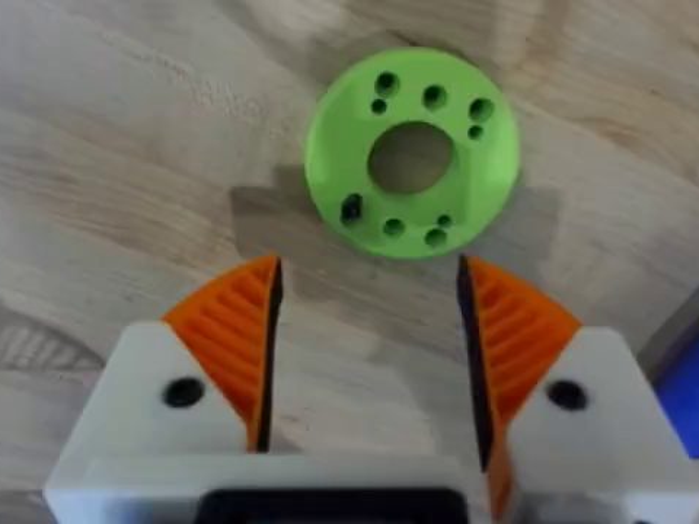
Of the green disc located at (412, 153) and the spot at (104, 329), which is a longer way from the camera? spot at (104, 329)
Which would the camera see as farther away: the spot at (358, 390) or the spot at (290, 156)? spot at (358, 390)
The spot at (115, 40) is how far from the camera? In centimeters, please. 21.0
If you measured from the camera, would the spot at (238, 118) or the spot at (698, 307) be closer? spot at (238, 118)
distance camera the spot at (72, 242)
In centimeters, please. 25.3
